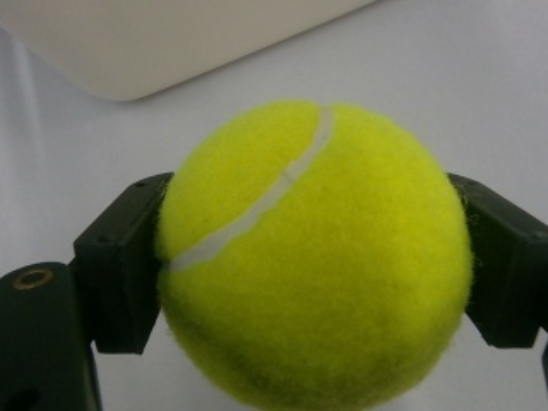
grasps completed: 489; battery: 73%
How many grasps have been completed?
489 grasps have been completed.
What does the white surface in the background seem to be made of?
It seems to be made of smooth white fabric, like a cloth.
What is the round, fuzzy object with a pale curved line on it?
It is a tennis ball.
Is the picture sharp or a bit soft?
The picture is a bit soft and slightly grainy.
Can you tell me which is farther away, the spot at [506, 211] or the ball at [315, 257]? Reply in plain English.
The spot at [506, 211] sits farther back.
